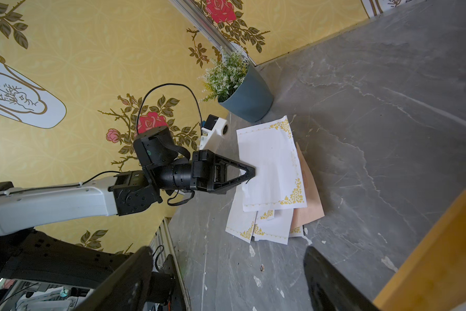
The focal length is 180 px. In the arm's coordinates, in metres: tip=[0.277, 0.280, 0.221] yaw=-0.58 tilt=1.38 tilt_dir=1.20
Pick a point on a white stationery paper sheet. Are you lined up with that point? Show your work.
White stationery paper sheet: pixel (270, 166)
Where the gripper would land if lowered straight down: (369, 310)
Error right in the picture ~ -0.026 m
Error up in the picture ~ 0.164 m
Picture right, in the arm's axes = (cos(yaw), sin(yaw)) = (cos(-0.58), sin(-0.58)) = (0.836, -0.548)
Picture up, in the arm's axes = (-sin(yaw), cos(yaw)) = (0.548, 0.836)
Move = error right * picture right + error up * picture up = -0.026 * (0.836, -0.548) + 0.164 * (0.548, 0.836) = (0.068, 0.151) m
Goal = tip + move = (0.277, 0.280) + (0.068, 0.151) = (0.345, 0.431) m
Length of the move = sqrt(0.068**2 + 0.151**2) = 0.166 m
Lined up (within 0.02 m)? 0.166 >= 0.02, so no
